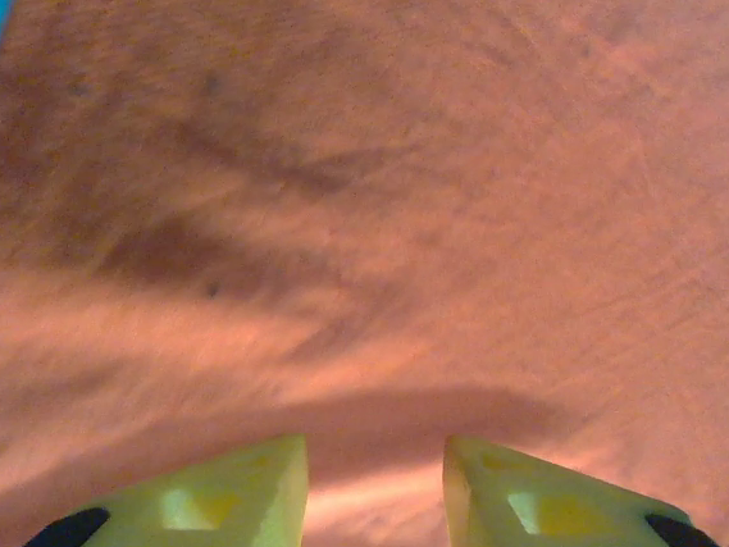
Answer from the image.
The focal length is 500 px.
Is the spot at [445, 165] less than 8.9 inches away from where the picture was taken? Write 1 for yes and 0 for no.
1
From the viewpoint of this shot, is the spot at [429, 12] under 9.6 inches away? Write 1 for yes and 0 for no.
1
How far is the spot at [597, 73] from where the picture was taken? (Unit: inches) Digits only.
6.3
